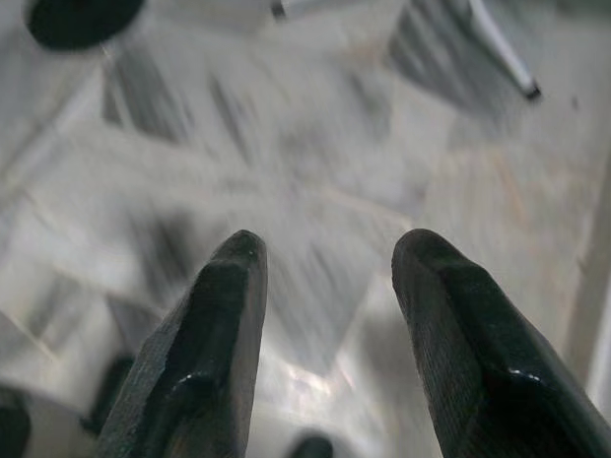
What's the range from the camera to the surface at (102, 267)? Answer: around 73.6 centimetres
Estimate depth: the surface at (129, 144). Answer: around 83.0 centimetres
From the camera's point of view, is the surface at (456, 57) more than 200 centimetres away? Answer: no
I'd like the distance from the camera to the surface at (153, 108). Answer: around 85.2 centimetres
Range to the surface at (44, 35)? Answer: around 91.7 centimetres
What distance separates the surface at (304, 123) from the camera? Answer: around 81.6 centimetres
Work out how far the surface at (169, 11) is from the camera's viewpoint. Answer: around 93.6 centimetres
